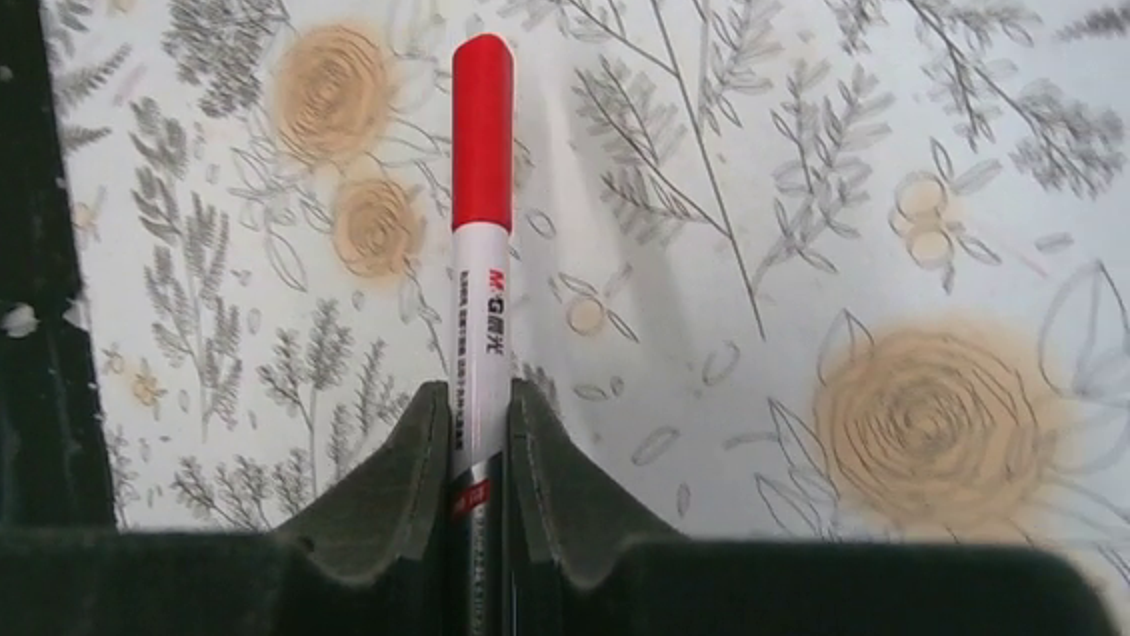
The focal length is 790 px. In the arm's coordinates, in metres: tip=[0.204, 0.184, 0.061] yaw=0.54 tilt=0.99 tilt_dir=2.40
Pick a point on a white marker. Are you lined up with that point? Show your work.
White marker: pixel (485, 289)
Spot straight below the gripper: (564, 384)
Error right in the image ≈ 0.008 m (as if seen from straight overhead; perspective puts the point's pixel left of the landing spot)
Error up in the image ≈ 0.020 m
Image right, in the arm's axes = (cos(yaw), sin(yaw)) = (cos(0.54), sin(0.54)) = (0.858, 0.514)
Image up, in the arm's axes = (-sin(yaw), cos(yaw)) = (-0.514, 0.858)
Move = error right * image right + error up * image up = 0.008 * (0.858, 0.514) + 0.020 * (-0.514, 0.858) = (-0.003, 0.021) m
Goal = tip + move = (0.204, 0.184) + (-0.003, 0.021) = (0.201, 0.205) m
Distance to move = sqrt((-0.003)^2 + 0.021^2) = 0.021 m
Lined up (within 0.02 m)? 0.021 >= 0.02, so no
